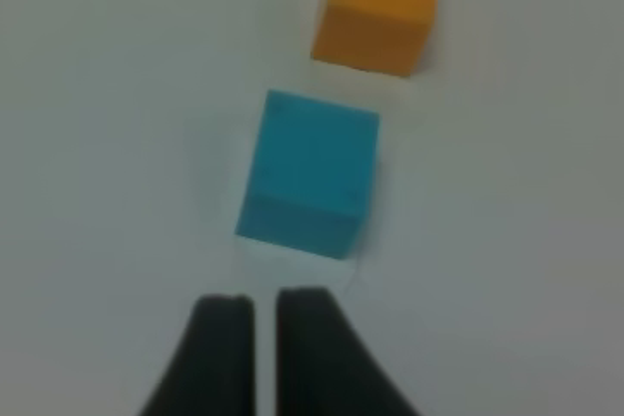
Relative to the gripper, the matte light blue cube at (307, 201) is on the right.
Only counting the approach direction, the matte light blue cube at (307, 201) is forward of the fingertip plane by 0.20 m.
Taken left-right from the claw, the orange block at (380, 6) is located 0.06 m right.
